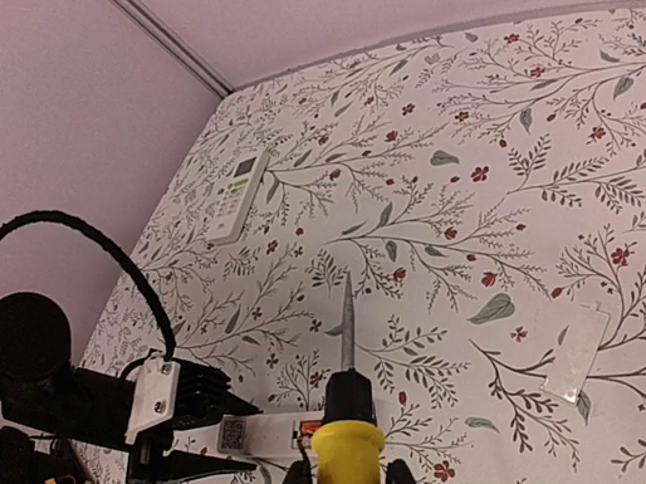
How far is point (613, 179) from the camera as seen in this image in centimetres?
26.2

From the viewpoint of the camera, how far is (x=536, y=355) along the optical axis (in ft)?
0.795

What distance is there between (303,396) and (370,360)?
0.068m

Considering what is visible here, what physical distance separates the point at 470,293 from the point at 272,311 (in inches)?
7.87

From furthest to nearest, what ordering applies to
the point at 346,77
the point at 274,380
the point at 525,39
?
the point at 346,77, the point at 525,39, the point at 274,380

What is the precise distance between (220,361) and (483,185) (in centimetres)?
30.7

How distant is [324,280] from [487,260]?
0.501ft

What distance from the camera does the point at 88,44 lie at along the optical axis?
67.7 cm

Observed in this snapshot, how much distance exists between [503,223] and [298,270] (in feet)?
0.663

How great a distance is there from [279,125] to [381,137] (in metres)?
0.215

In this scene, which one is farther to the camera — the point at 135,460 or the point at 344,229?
the point at 344,229

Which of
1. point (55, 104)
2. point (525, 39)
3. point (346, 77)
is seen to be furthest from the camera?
point (55, 104)

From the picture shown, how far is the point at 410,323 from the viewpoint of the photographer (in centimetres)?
31.4

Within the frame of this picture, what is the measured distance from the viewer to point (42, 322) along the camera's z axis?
0.215 meters

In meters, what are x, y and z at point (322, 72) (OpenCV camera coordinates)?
(-0.003, -0.259, 0.623)

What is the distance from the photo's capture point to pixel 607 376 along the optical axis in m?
0.206

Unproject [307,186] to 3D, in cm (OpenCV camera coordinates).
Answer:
(-1.8, -6.3, 48.8)

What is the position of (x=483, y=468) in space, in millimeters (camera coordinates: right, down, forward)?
(97, 138, 225)

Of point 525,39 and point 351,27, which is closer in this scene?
point 525,39

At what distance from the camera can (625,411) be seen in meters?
0.189

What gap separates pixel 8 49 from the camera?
0.568 metres

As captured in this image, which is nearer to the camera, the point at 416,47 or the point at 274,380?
the point at 274,380

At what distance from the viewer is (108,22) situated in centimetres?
69.8
